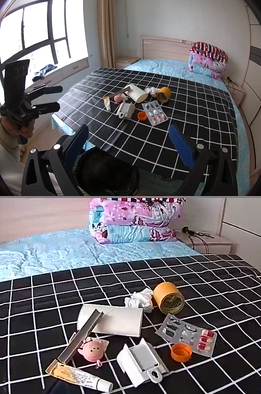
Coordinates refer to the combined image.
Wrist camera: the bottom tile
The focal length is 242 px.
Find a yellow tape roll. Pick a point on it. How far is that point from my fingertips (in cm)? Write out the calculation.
Where the fingertips would meet: at (165, 376), depth ≈ 13.1 cm
Yellow tape roll: at (169, 296), depth ≈ 43.4 cm
Forward = object depth − fingertip depth = 43.4 − 13.1 = 30.3 cm
Right of the fingertips ≈ 0.6 cm
Down from the fingertips ≈ -6.4 cm
Total distance = √(forward² + right² + down²) = √(30.3² + 0.6² + (-6.4)²) = 31.0 cm
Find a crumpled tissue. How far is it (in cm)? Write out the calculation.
Pixel: (139, 298)
Opposite edges: (124, 301), (151, 299)
Apparent size = √((151 − 124)² + (301 − 299)²) = 27 px
True size ≈ 4.7 cm
Depth = focal length × true size / apparent size = 242 × 4.7 / 27 = 42.1 cm
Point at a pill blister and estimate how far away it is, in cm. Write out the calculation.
Pixel: (186, 334)
Opposite edges: (160, 325), (214, 346)
Apparent size = √((214 − 160)² + (346 − 325)²) = 58 px
True size ≈ 9.2 cm
Depth = focal length × true size / apparent size = 242 × 9.2 / 58 = 38.4 cm
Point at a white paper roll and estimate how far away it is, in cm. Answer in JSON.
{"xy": [111, 319], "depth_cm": 36.2}
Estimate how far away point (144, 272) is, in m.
0.570
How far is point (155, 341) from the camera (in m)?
0.371
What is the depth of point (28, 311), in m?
0.392
